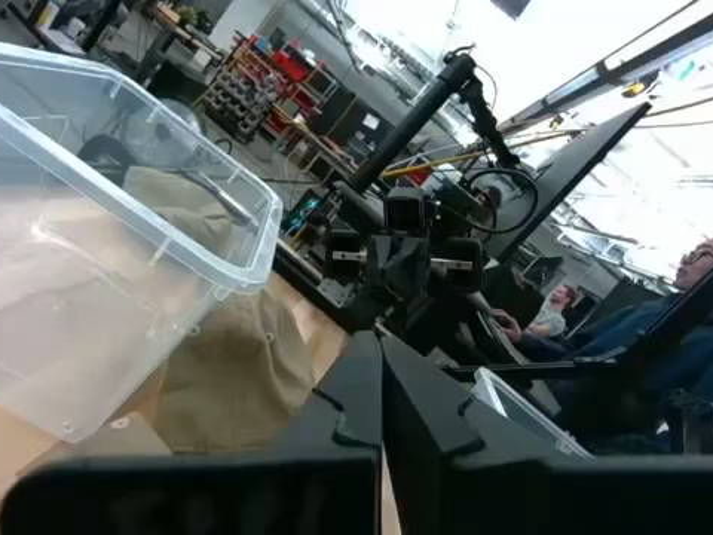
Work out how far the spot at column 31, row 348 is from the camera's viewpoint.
23.6 cm.
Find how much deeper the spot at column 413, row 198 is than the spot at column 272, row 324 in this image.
23.9 cm.
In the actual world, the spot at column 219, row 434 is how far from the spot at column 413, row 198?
36.9 cm.
